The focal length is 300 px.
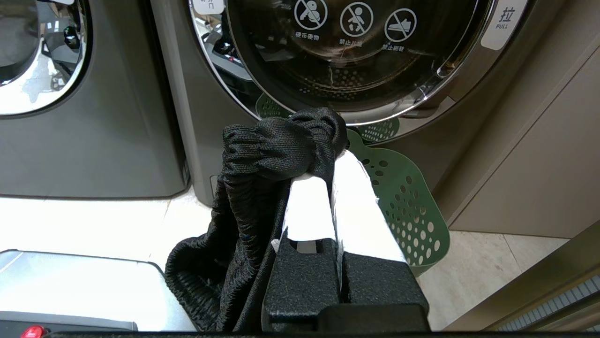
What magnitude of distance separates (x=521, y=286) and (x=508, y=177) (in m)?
0.34

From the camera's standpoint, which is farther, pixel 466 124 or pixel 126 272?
pixel 466 124

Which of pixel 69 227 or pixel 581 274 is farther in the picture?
pixel 69 227

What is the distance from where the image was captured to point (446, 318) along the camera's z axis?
752 millimetres

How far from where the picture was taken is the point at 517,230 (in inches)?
36.85

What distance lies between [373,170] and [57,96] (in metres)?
0.67

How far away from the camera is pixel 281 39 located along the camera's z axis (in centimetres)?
51.3

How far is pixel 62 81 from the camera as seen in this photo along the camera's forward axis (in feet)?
1.91

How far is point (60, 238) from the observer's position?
0.78 metres

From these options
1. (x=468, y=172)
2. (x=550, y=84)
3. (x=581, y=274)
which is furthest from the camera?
(x=468, y=172)

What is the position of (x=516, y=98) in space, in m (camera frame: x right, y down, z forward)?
(0.443, -0.142, 0.618)

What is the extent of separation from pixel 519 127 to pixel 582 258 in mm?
332

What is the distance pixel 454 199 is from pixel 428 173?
151mm

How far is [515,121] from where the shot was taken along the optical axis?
0.64 meters

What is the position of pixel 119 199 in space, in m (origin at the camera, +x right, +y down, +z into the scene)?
(-0.511, 0.088, 0.868)

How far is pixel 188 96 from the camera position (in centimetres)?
60.3

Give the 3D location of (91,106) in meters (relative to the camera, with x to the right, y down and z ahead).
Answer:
(-0.431, -0.129, 0.632)

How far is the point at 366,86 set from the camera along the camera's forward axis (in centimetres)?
57.6

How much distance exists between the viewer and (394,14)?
0.49 meters

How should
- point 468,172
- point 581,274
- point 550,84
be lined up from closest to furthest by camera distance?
point 581,274 → point 550,84 → point 468,172

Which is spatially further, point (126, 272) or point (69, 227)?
point (69, 227)

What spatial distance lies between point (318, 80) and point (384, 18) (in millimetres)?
150

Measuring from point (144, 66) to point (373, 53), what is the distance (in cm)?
43.7
